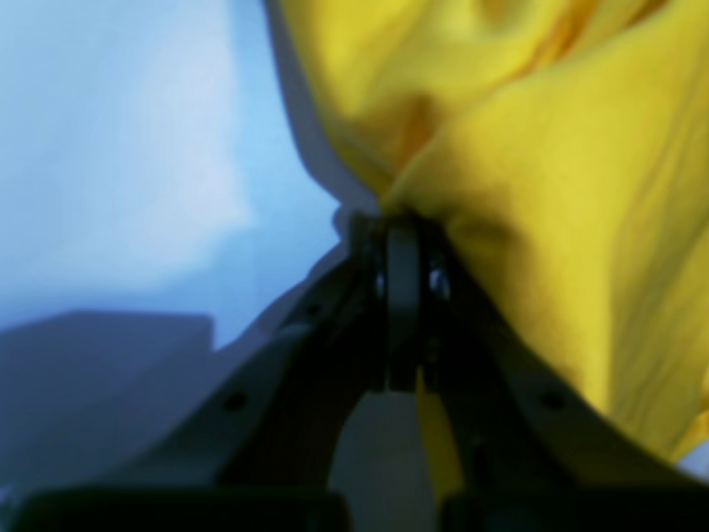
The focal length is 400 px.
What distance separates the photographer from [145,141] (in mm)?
94

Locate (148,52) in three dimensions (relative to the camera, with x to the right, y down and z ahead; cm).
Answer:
(-4.4, -4.6, 9.2)

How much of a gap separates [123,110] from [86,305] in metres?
0.04

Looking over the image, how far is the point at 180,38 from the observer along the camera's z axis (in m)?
0.09

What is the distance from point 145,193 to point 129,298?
2.4cm

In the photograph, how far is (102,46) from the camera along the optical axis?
9.0 centimetres

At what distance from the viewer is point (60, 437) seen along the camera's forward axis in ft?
0.31

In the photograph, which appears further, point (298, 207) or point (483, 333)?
point (298, 207)

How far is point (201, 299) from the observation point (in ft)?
0.33

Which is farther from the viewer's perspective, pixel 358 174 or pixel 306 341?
pixel 358 174

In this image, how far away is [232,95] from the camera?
98 millimetres

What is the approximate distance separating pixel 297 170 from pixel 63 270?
0.06m

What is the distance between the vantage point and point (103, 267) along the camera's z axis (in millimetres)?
94

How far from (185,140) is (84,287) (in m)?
0.04

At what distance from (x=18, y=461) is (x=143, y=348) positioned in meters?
0.03

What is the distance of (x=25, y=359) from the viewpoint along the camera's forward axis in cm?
9.2

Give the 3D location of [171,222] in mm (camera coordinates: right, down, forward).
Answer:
(-41, -10, 97)

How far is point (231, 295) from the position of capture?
0.10 meters

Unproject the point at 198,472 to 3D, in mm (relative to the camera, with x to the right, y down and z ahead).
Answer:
(-20, 26, 53)

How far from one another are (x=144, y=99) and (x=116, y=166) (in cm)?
1.6
